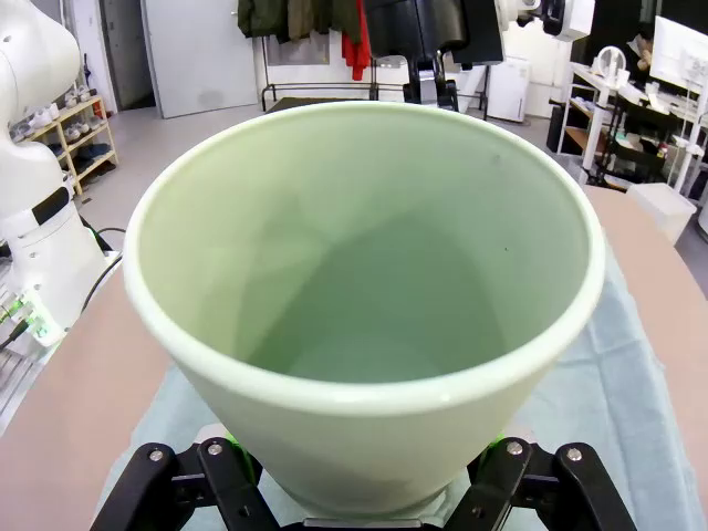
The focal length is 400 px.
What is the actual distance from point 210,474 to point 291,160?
0.282 feet

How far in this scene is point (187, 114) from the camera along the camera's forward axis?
11.760ft

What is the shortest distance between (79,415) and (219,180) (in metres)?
0.23

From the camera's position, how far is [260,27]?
289.6cm

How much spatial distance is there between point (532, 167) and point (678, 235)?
236.9 centimetres

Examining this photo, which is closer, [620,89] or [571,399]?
[571,399]

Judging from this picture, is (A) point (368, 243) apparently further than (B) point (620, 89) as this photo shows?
No

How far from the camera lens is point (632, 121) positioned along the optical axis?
194.1cm

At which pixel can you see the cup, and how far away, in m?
[364,299], 0.140 m

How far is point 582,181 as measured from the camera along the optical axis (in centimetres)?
229.5

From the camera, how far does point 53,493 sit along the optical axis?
171 mm

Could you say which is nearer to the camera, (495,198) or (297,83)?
(495,198)

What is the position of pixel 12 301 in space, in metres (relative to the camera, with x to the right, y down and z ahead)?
(-0.483, 0.037, 0.410)

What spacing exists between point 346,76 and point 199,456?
12.682 feet

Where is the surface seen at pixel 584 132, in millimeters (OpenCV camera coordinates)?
(1624, -1028, 2446)

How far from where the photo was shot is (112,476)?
0.609ft

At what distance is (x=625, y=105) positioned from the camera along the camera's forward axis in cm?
179.5

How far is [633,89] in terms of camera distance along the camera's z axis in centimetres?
187.2
